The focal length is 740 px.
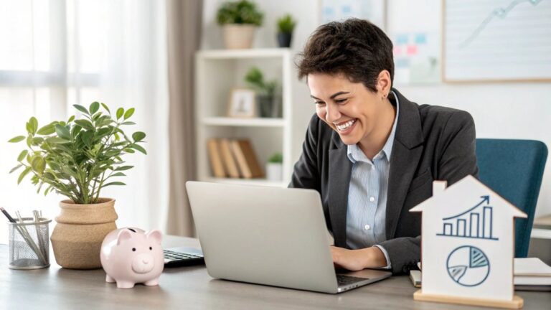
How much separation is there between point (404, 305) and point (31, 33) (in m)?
2.20

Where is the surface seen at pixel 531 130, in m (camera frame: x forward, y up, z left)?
(3.31, 0.11, -1.15)

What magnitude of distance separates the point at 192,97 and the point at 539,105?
1.78m

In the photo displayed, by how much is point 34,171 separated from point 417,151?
0.99 m

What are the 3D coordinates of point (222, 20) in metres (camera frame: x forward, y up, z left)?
(3.94, 0.72, 0.28)

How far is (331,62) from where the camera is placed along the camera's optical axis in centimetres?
185

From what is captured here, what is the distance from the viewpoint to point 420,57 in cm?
358

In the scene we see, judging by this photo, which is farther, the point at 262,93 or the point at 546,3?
the point at 262,93

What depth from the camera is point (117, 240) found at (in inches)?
62.5

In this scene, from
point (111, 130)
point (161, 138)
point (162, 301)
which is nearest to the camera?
point (162, 301)

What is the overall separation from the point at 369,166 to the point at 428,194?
7.4 inches

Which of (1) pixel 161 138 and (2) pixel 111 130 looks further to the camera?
(1) pixel 161 138

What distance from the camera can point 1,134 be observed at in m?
2.92

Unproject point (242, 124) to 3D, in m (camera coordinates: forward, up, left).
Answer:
(3.90, 0.16, 0.18)

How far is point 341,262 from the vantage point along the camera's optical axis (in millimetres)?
1657

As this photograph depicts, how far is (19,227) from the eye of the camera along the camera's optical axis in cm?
177

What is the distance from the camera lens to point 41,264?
5.90 ft

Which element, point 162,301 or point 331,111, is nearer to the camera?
point 162,301

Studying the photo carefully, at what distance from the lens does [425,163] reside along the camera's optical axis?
1.98 metres

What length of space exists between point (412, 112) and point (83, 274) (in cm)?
97

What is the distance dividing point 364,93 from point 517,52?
1.67 m

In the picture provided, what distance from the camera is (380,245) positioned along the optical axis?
5.70 ft

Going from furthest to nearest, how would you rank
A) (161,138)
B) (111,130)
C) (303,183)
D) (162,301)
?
(161,138), (303,183), (111,130), (162,301)
